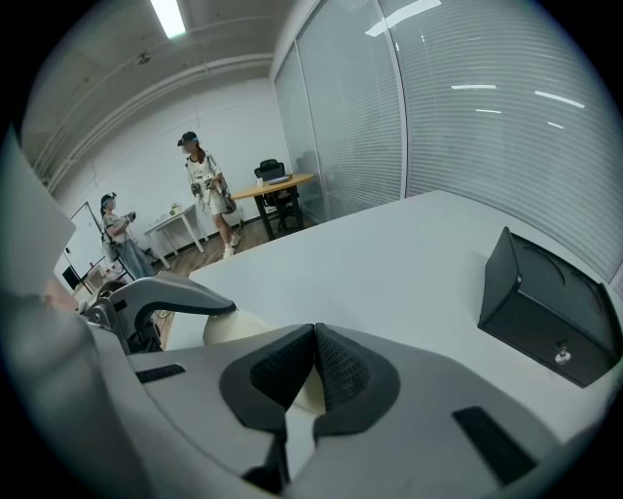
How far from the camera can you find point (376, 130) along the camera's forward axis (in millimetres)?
741

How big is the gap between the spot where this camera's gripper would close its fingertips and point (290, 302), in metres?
0.107

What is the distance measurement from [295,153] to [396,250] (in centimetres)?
249.8

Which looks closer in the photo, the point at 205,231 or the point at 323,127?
the point at 323,127

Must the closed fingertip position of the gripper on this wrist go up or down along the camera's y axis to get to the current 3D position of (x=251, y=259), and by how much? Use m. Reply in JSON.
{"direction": "up", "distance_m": 0.035}

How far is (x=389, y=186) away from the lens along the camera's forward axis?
85.9 cm

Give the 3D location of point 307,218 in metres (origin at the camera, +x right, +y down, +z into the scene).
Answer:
(-0.097, -0.576, 2.520)

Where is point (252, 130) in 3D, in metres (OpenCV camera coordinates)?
(-1.044, -2.118, 2.024)

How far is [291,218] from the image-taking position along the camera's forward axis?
2.599m

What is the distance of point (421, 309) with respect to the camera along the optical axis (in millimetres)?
156

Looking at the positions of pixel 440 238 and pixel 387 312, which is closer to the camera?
pixel 387 312

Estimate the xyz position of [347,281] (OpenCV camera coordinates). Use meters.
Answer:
(0.053, 0.046, 0.223)

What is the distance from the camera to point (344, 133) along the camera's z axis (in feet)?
3.303

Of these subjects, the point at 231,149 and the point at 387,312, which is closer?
the point at 387,312

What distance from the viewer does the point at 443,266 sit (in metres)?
0.201

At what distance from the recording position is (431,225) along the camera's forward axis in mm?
308

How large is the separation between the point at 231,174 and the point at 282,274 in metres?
2.832

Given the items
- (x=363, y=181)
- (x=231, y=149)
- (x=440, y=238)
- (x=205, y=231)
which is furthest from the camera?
(x=205, y=231)

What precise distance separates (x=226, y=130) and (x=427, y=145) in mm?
2905

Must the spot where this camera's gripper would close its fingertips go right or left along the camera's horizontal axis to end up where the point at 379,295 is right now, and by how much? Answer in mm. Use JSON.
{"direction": "right", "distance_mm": 99}

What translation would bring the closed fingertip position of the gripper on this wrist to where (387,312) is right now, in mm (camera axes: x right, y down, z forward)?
(101, 23, 59)

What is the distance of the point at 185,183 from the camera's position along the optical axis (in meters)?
2.011

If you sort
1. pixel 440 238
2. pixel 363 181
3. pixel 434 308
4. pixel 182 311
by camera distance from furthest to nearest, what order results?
pixel 363 181
pixel 440 238
pixel 434 308
pixel 182 311

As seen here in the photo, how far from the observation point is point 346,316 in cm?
17.4

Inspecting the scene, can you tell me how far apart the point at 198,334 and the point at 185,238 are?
10.884 feet

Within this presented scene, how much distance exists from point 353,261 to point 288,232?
1.985 m

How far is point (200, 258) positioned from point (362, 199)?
100.11 inches
